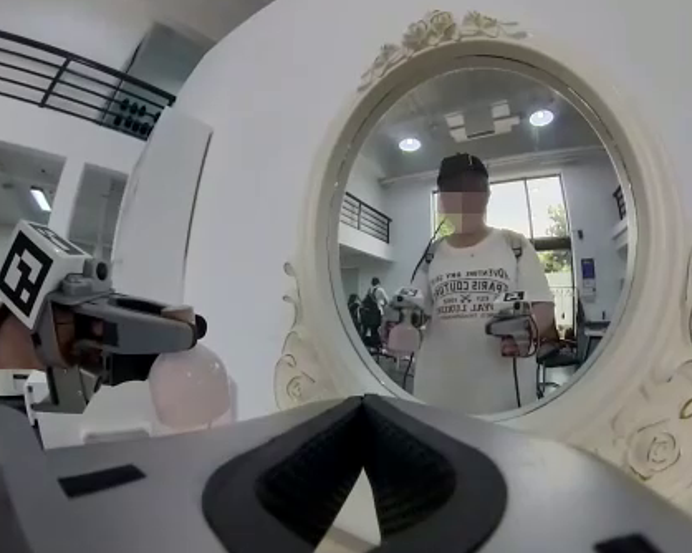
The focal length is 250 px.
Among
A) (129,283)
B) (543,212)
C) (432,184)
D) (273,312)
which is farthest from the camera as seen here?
(129,283)

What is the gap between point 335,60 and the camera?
508 mm

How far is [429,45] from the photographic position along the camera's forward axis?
32.5cm

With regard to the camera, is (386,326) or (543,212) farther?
(386,326)

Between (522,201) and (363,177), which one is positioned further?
(363,177)

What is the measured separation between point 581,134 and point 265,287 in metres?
0.637

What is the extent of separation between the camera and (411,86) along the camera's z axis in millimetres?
397

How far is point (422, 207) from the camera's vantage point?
37.5cm

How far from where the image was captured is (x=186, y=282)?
3.148 feet

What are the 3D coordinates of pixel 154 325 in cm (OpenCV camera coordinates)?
(-15.3, 3.9, 17.3)

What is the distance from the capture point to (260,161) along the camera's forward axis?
655mm

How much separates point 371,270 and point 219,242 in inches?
23.09

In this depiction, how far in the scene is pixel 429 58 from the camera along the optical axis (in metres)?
0.343

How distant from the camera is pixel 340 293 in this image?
43.2 cm

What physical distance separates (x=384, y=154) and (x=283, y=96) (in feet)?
1.502

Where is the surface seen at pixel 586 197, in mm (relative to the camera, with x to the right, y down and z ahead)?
(308, -102, 232)

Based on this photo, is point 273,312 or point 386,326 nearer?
point 386,326

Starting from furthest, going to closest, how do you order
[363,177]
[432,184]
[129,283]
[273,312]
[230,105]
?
[230,105] > [129,283] > [273,312] > [363,177] > [432,184]

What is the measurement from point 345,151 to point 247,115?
0.618 metres

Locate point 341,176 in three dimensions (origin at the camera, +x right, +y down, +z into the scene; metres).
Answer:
(-0.009, -0.190, 0.455)

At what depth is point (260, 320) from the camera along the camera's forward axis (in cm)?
55.8

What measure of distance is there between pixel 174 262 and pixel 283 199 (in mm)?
718

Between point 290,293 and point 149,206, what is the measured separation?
2.818 ft
